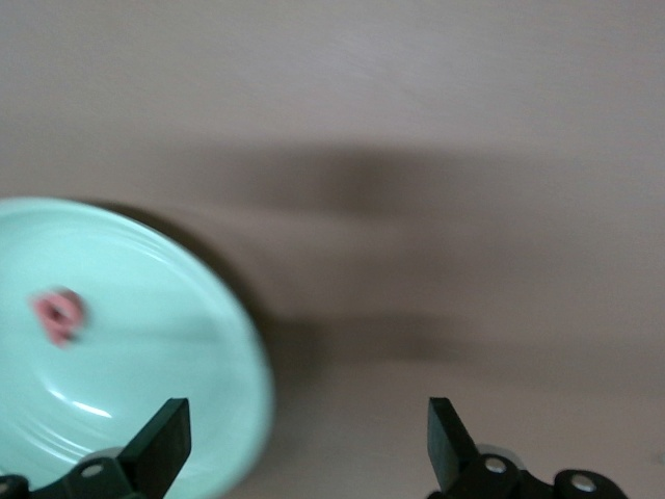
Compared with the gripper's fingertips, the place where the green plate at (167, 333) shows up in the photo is higher.
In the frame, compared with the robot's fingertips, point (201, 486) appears lower.
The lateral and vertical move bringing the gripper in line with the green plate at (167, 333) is 3 in left and 0 in up.
